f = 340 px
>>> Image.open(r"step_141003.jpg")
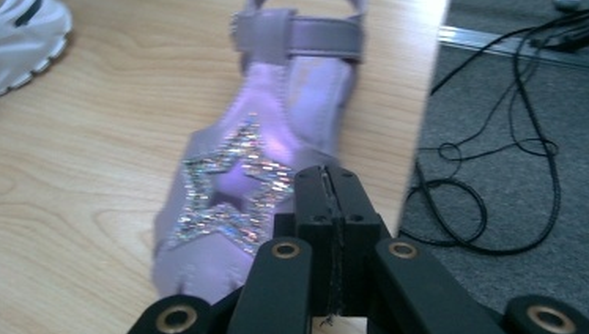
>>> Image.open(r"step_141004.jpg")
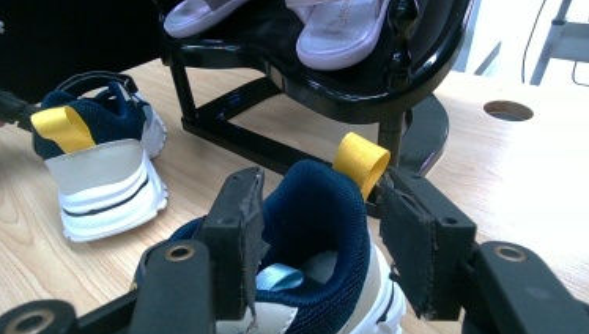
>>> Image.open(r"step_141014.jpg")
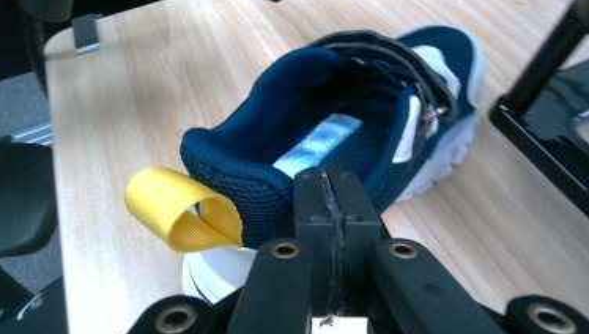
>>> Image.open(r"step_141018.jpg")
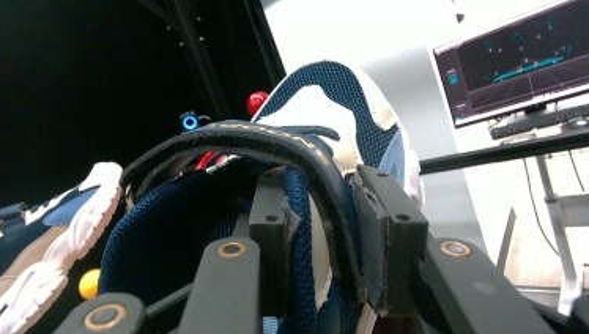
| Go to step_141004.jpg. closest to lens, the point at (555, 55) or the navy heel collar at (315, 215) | The navy heel collar at (315, 215) |
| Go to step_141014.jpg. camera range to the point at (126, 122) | 0.250 meters |
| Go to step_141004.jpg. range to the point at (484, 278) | 0.063 meters |
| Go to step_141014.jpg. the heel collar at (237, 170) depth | 0.083 meters |
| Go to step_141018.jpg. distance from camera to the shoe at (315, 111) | 0.170 meters |
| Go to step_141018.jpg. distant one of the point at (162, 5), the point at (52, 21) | The point at (162, 5) |
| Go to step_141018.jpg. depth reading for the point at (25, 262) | 0.355 meters |
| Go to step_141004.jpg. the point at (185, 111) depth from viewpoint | 0.391 meters |
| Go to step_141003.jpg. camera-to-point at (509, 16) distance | 1.188 meters |
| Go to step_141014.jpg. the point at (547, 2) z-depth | 0.301 meters |
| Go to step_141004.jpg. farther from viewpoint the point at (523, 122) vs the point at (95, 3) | The point at (95, 3) |
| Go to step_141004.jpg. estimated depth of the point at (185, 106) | 0.388 meters |
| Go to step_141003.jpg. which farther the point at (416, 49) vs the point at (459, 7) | The point at (459, 7) |
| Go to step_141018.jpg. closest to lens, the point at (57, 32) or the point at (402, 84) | The point at (57, 32) |
